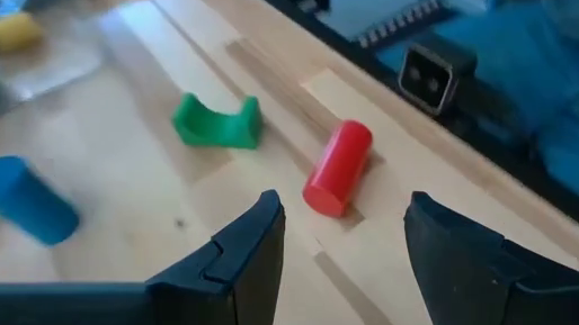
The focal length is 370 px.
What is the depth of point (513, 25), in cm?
63.5
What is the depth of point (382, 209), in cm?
24.1
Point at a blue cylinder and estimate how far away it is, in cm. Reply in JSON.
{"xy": [7, 188], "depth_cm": 19.9}
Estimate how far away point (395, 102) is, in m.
0.30
